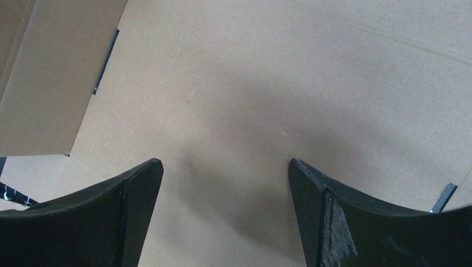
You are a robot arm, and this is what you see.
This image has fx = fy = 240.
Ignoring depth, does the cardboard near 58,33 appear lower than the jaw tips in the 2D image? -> No.
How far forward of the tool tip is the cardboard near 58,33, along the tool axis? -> 3.2 in forward.
